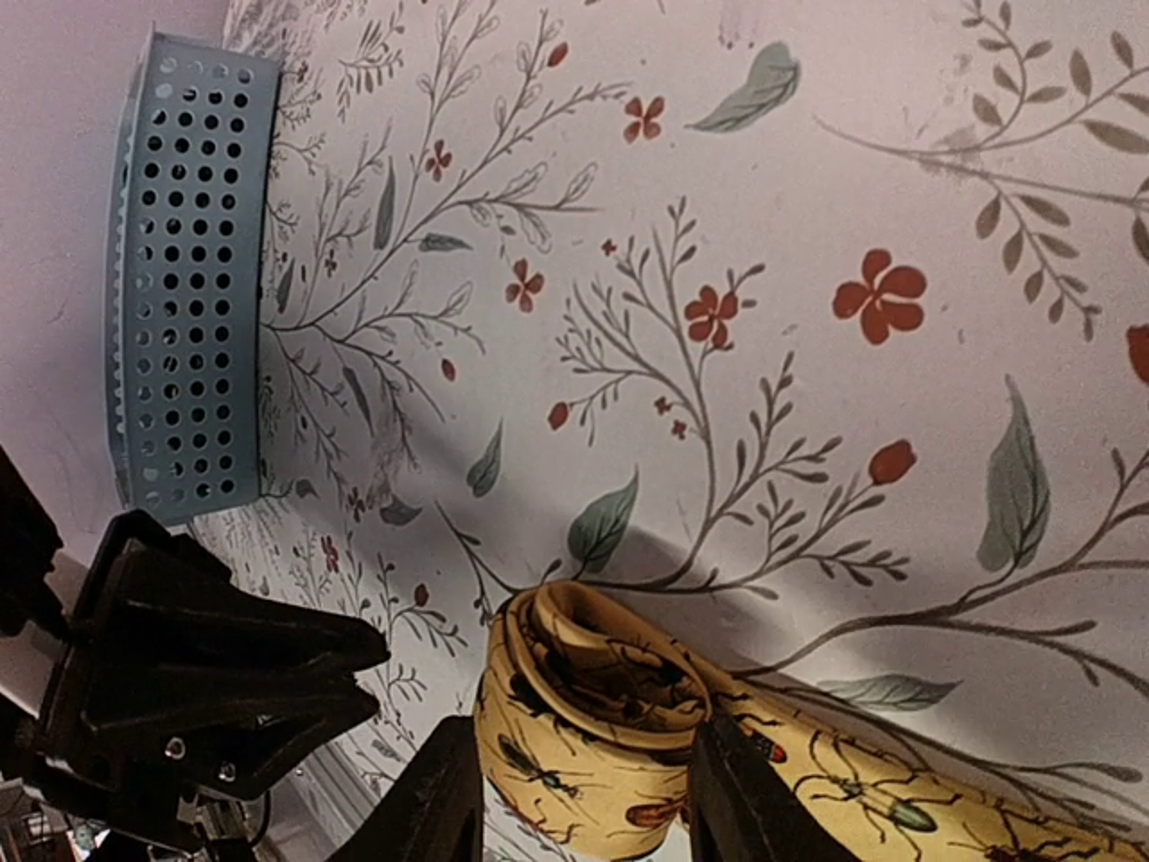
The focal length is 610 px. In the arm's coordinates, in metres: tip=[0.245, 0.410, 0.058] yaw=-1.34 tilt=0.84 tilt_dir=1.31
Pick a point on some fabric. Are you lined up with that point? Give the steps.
Fabric: at (724, 313)
Where the gripper would land if it went straight down: (697, 673)
Error right in the image ≈ -0.002 m
Error up in the image ≈ 0.072 m
Image right, in the arm's axes = (cos(yaw), sin(yaw)) = (cos(-1.34), sin(-1.34)) = (0.229, -0.973)
Image up, in the arm's axes = (-sin(yaw), cos(yaw)) = (0.973, 0.229)
Move = error right × image right + error up × image up = -0.002 × (0.229, -0.973) + 0.072 × (0.973, 0.229) = (0.070, 0.018) m
Target = tip + move = (0.245, 0.410) + (0.070, 0.018) = (0.315, 0.428) m
Distance to move = √(0.070² + 0.018²) = 0.072 m
Lined up (within 0.02 m)? 0.072 ≥ 0.02, so no
